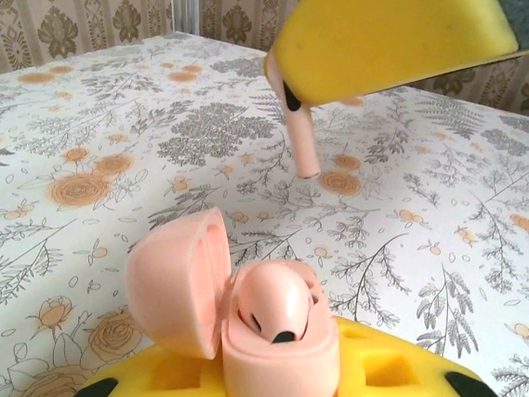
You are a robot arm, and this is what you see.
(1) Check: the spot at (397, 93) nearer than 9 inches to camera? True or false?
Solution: false
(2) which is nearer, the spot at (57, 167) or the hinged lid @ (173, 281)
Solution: the hinged lid @ (173, 281)
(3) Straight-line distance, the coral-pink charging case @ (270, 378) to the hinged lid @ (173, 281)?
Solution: around 0.8 inches
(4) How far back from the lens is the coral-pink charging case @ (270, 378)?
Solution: around 2.1 inches
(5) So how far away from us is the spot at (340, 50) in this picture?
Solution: around 2.6 inches
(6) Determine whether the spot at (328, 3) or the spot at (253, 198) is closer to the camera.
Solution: the spot at (328, 3)
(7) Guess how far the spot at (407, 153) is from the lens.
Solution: around 15.4 inches
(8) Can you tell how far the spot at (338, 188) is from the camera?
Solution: around 12.8 inches
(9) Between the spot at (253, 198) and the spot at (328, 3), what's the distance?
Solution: around 9.5 inches
